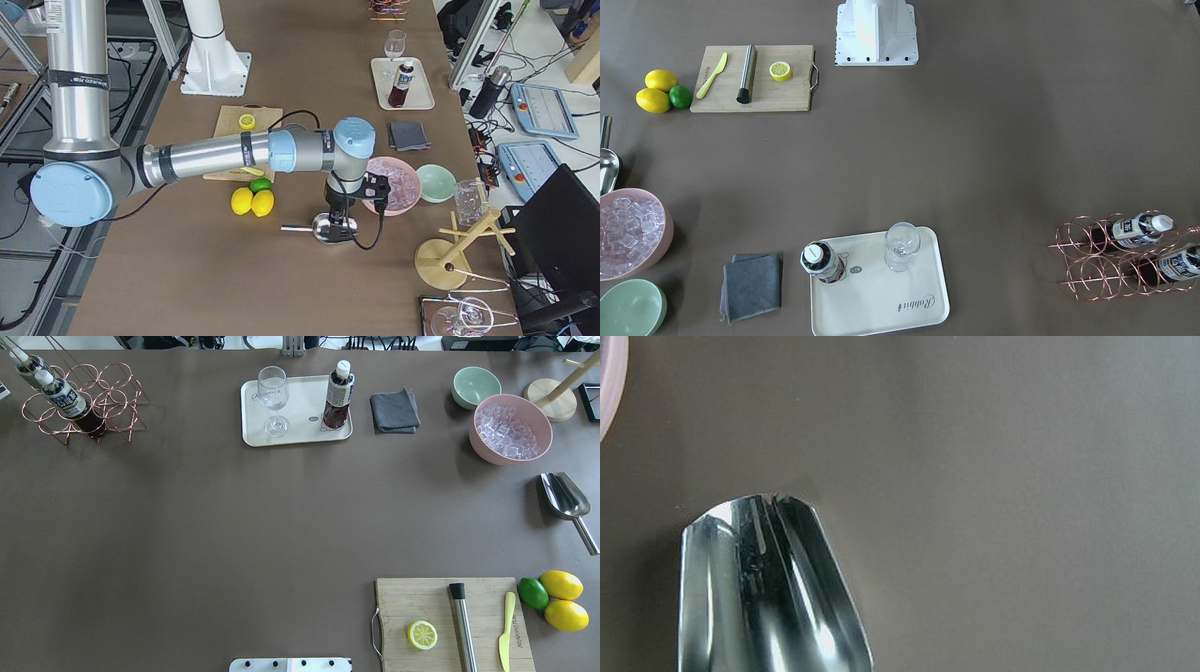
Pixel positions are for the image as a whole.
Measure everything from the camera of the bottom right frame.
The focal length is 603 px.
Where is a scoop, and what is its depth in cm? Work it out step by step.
Pixel: (773, 655)
Edges: (677, 660), (872, 660)
Size in the image = 872 - 677 = 195 px
True size ~ 9.8 cm
Depth = focal length * true size / size in the image = 603 * 9.8 / 195 = 30.3 cm
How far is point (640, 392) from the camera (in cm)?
33.0
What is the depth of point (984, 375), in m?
0.348
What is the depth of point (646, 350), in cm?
33.0
